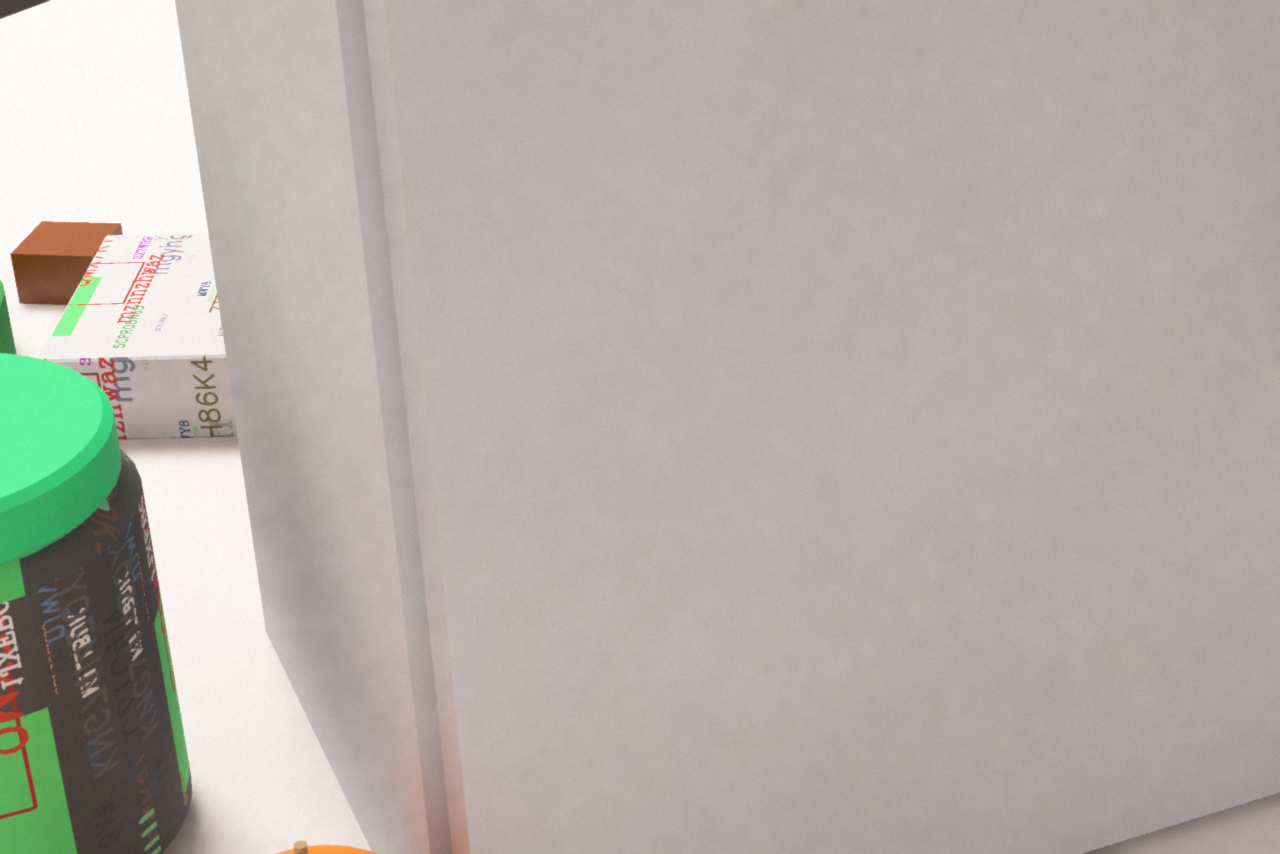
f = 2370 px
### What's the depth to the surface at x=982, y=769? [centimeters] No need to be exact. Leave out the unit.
50

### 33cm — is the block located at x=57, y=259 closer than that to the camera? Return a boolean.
False

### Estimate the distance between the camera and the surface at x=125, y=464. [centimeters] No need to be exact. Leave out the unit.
52

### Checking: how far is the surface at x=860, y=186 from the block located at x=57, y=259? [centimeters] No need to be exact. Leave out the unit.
44

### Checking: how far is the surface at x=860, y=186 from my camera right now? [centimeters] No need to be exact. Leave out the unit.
42

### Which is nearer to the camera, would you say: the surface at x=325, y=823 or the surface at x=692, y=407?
surface at x=692, y=407

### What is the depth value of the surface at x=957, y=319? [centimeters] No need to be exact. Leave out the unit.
45

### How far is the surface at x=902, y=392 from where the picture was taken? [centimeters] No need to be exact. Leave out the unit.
45

